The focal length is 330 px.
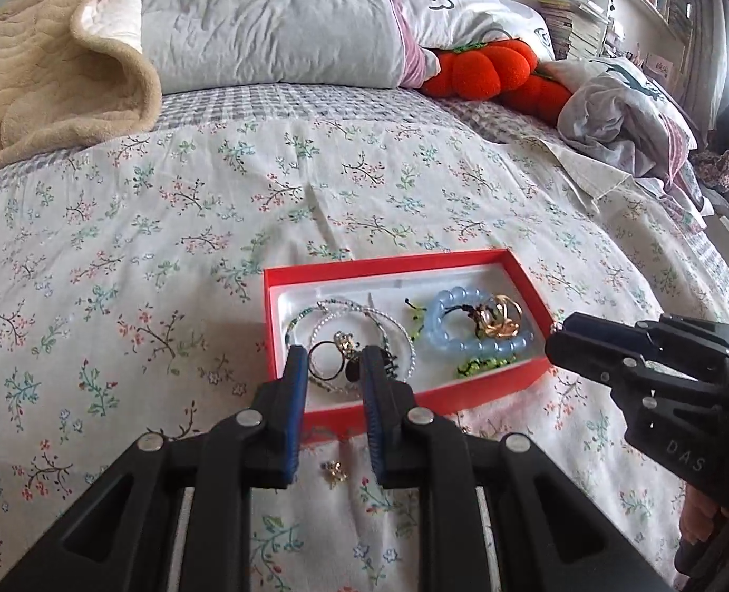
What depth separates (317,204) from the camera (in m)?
0.332

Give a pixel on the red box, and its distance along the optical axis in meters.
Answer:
(388, 265), 0.205 meters

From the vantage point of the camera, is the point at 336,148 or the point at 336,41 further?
the point at 336,41

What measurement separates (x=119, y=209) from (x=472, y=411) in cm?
41.7

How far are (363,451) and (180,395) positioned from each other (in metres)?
0.118

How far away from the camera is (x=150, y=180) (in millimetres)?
310

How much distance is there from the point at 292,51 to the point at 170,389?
61.4 centimetres

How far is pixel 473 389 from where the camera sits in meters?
0.164

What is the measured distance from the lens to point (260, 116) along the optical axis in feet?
1.253

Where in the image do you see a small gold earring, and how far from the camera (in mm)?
(336, 472), 169 mm

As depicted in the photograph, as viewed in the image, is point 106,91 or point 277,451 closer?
point 277,451

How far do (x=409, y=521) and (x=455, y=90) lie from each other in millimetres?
832

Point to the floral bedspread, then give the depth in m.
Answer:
(135,270), 0.231 m

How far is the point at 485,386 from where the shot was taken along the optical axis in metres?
0.167

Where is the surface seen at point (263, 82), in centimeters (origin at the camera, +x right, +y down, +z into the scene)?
(-20.0, -44.3, 54.4)

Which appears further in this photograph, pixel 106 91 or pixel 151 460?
pixel 106 91

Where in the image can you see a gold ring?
(502, 318)

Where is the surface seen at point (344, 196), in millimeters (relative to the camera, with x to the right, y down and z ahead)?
(-22, -112, 353)

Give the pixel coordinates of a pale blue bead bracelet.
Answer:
(457, 336)

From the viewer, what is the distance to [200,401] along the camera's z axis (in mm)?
175

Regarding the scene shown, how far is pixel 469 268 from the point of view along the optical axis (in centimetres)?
22.5

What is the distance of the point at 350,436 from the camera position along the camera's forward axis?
0.599ft
